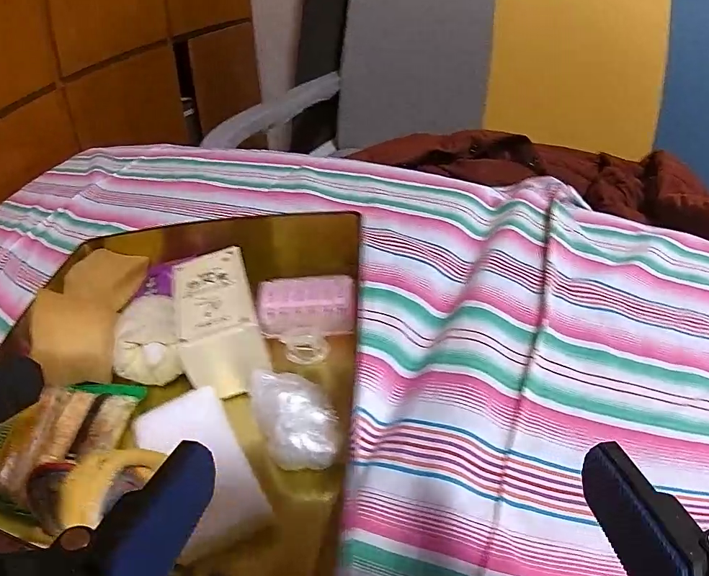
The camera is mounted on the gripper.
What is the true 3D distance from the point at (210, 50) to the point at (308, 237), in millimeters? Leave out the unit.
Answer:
1178
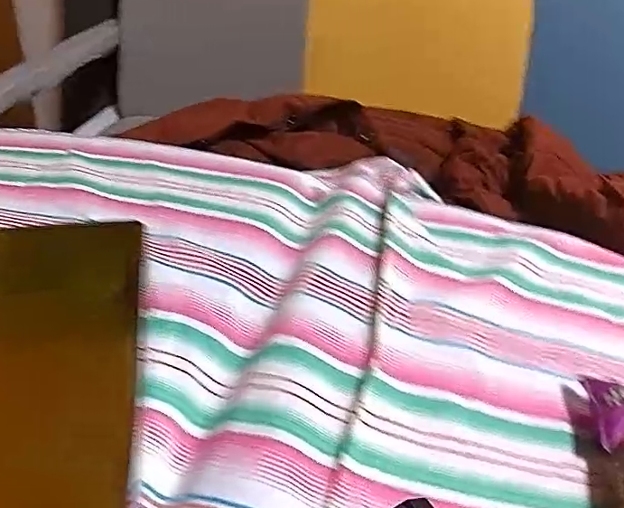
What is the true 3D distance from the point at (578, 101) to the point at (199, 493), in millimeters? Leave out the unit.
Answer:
895
